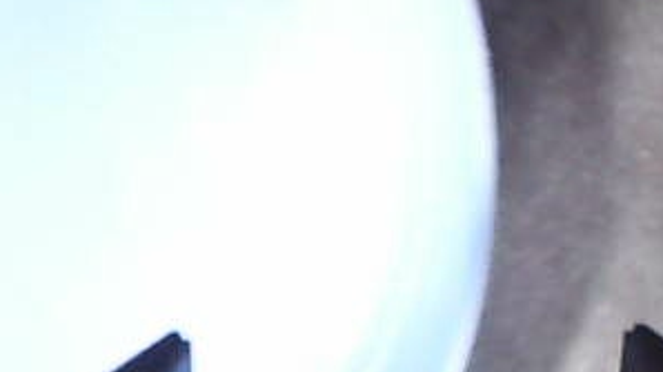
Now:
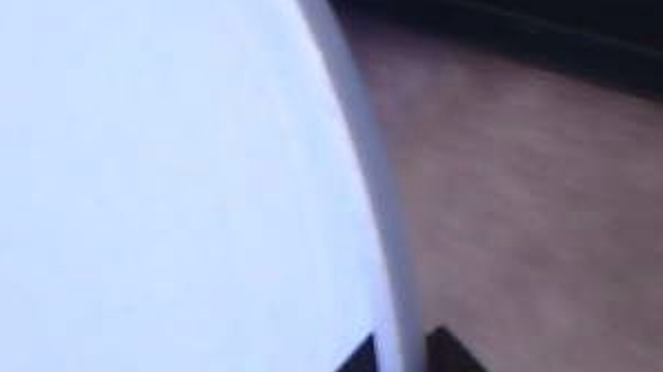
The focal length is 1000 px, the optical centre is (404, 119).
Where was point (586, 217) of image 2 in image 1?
out of view
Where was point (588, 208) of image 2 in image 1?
out of view
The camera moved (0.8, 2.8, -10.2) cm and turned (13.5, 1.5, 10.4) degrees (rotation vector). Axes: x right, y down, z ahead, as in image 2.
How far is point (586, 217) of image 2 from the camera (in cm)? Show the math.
Match in image 1: out of view, so can't triangulate
Depth by eye ≈ 25.8 cm
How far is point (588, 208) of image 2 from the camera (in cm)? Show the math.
Match in image 1: out of view, so can't triangulate
Depth by eye ≈ 25.8 cm
